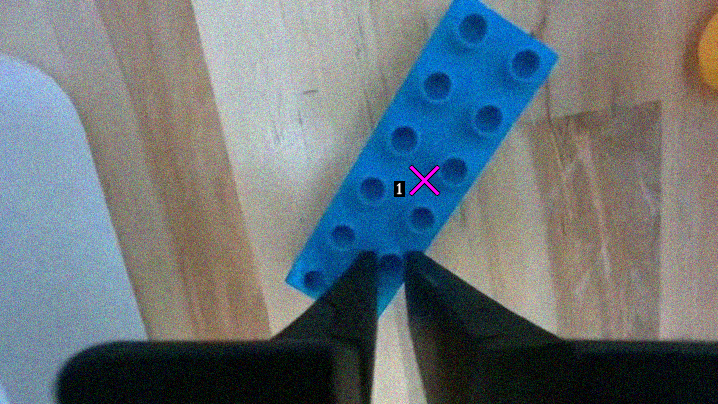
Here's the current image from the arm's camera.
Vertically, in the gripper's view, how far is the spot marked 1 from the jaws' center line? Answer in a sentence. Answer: The vertical component of the spot marked 1's offset from the gripper axis, in the wrist image, is 1.1 in up.
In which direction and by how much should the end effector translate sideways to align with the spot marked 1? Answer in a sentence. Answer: Measured left/right from the fingertips, the spot marked 1 sits 0.3 in to the right.
